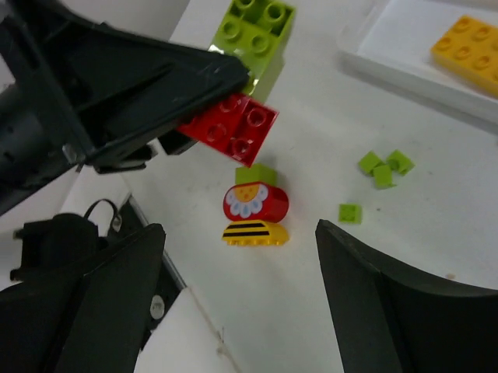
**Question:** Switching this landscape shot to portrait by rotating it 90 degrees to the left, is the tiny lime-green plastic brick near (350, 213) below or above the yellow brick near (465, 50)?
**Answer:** Below.

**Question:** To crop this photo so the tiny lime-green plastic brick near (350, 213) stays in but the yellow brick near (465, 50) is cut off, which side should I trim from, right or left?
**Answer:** Right.

